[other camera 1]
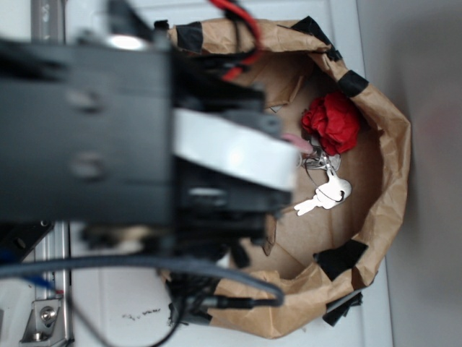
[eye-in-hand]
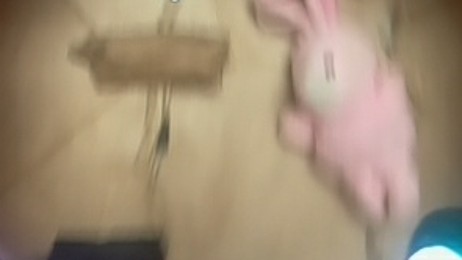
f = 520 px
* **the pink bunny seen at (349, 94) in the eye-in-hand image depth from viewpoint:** 213mm
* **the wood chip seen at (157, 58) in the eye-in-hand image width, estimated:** 24mm
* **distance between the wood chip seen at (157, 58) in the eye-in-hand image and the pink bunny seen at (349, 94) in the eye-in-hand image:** 83mm
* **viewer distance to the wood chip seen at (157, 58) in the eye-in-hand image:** 227mm
